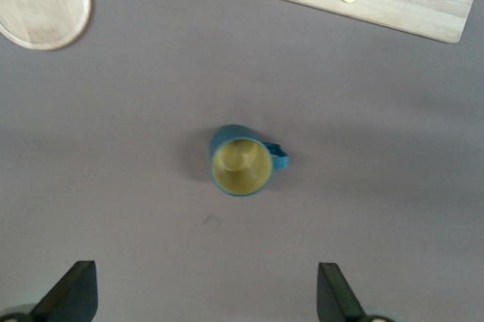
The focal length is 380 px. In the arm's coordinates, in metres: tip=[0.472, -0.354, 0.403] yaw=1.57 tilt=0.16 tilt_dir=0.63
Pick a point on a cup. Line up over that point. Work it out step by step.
Cup: pixel (243, 164)
Spot straight below the gripper: (197, 126)
Gap right in the image ≈ 0.066 m
Gap up in the image ≈ -0.057 m
Image right, in the arm's axes = (cos(yaw), sin(yaw)) = (cos(1.57), sin(1.57)) = (0.001, 1.000)
Image up, in the arm's axes = (-sin(yaw), cos(yaw)) = (-1.000, 0.001)
Move = gap right · image right + gap up · image up = 0.066 · (0.001, 1.000) + (-0.057) · (-1.000, 0.001) = (0.057, 0.066) m
Target = tip + move = (0.472, -0.354) + (0.057, 0.066) = (0.529, -0.288) m
Distance to move = √(0.057² + 0.066²) = 0.087 m
Already lined up (within 0.02 m)? 0.087 ≥ 0.02, so no
